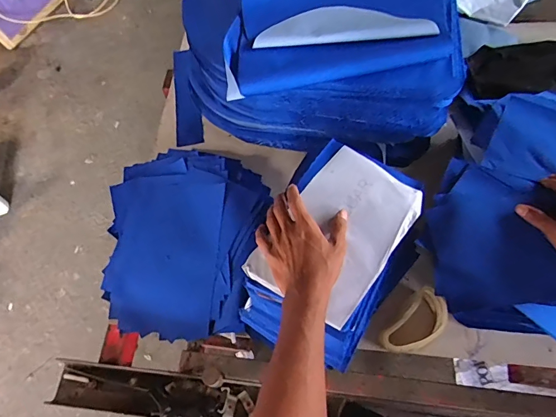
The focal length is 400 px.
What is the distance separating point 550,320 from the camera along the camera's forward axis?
539 millimetres

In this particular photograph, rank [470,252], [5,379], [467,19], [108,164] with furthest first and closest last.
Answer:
1. [108,164]
2. [5,379]
3. [467,19]
4. [470,252]

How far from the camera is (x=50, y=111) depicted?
1759 mm

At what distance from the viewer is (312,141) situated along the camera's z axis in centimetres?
73.0

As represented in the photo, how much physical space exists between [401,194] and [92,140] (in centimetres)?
154.8

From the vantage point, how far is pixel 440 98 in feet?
2.053

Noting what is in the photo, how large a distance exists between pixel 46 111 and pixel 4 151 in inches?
9.86

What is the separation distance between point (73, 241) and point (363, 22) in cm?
140.5

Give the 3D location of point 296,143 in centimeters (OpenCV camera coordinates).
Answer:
(3.5, -12.0, 74.1)

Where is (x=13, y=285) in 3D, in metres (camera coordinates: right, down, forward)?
(-1.013, 0.293, 1.534)

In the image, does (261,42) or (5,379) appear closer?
(261,42)

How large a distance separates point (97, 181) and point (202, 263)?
1.208 metres

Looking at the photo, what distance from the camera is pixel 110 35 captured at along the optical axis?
6.404 feet

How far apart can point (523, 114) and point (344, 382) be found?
853 mm

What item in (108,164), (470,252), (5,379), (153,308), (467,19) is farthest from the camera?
(108,164)

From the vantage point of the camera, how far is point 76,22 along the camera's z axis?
2.020 meters

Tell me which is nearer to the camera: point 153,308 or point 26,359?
point 153,308

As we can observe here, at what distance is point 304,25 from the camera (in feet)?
2.015

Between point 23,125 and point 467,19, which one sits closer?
point 467,19

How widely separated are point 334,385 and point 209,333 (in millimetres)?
662

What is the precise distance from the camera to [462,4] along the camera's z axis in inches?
33.34

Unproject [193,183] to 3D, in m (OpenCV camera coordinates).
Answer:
(-0.151, -0.045, 0.715)

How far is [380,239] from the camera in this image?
54.7cm
